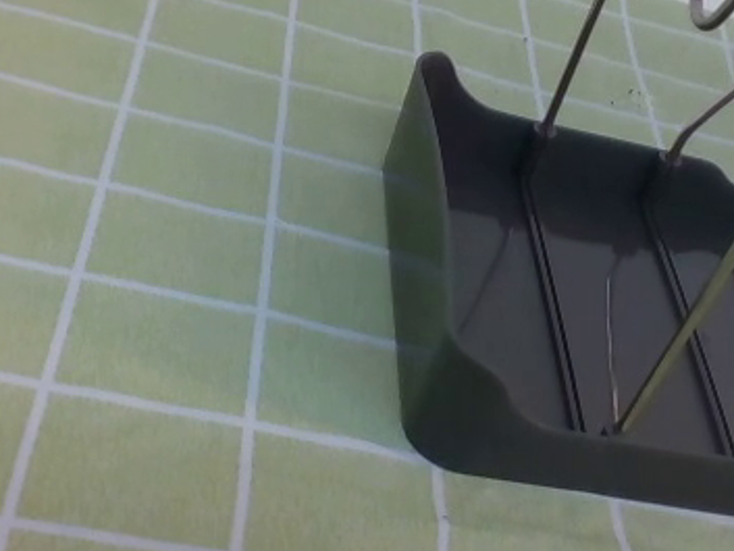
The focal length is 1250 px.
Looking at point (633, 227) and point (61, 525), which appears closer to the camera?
point (61, 525)

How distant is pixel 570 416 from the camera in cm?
33.7

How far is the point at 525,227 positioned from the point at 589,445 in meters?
0.11

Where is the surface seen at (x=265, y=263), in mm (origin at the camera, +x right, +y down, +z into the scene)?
(-28, -3, 343)

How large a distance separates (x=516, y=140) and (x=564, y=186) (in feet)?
0.07

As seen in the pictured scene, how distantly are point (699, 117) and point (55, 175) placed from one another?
25.7 cm

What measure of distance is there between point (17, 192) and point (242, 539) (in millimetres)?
120

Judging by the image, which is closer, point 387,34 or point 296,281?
point 296,281

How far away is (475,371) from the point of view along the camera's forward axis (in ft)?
0.95

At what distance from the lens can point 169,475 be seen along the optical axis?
0.28 metres

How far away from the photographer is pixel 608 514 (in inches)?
12.20

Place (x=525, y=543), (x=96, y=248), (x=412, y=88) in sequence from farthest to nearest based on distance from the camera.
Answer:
(x=412, y=88)
(x=96, y=248)
(x=525, y=543)

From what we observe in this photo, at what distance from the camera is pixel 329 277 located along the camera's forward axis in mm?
347

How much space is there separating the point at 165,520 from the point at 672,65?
325 mm

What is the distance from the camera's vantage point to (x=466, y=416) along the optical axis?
29.6 centimetres

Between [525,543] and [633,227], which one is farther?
[633,227]

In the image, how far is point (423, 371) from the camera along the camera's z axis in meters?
0.31

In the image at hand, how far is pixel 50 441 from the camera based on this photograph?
27.7cm

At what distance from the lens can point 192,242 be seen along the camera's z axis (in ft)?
1.12

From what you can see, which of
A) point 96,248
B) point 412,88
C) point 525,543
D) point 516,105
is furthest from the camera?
point 516,105

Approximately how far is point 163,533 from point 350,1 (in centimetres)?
25.8

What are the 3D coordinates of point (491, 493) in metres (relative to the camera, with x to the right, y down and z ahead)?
(0.030, 0.053, 0.303)

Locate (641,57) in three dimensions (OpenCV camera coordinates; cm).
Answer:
(11.2, -8.9, 50.9)
